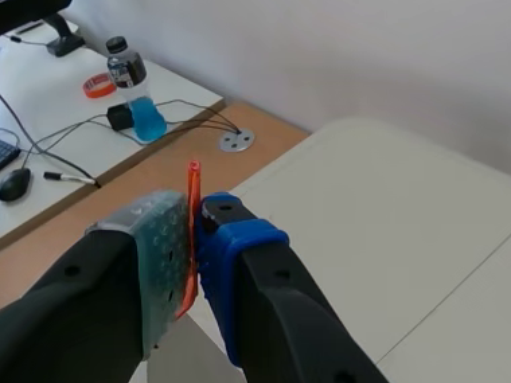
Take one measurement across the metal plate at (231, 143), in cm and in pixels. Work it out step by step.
Physical span ≈ 7.2 cm
Opposite edges: (219, 144), (253, 138)
Span in the image = √((253 - 219)² + (144 - 138)²) = 35 px
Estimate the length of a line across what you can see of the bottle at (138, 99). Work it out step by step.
Physical span ≈ 22.4 cm
Opposite edges: (114, 38), (154, 138)
Span in the image = √((154 - 114)² + (138 - 38)²) = 108 px
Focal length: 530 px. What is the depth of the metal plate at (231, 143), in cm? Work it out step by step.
Depth = focal length × physical span / span in the image = 530 × 7.2 / 35 = 109.0 cm
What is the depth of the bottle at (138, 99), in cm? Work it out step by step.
Depth = focal length × physical span / span in the image = 530 × 22.4 / 108 = 109.9 cm
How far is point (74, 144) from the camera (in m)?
1.190
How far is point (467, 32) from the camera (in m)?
0.655
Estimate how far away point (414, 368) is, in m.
0.429
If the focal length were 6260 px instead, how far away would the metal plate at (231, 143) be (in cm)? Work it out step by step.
Depth = focal length × physical span / span in the image = 6260 × 7.2 / 35 = 1287.8 cm
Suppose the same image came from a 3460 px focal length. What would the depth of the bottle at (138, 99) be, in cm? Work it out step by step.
Depth = focal length × physical span / span in the image = 3460 × 22.4 / 108 = 717.6 cm
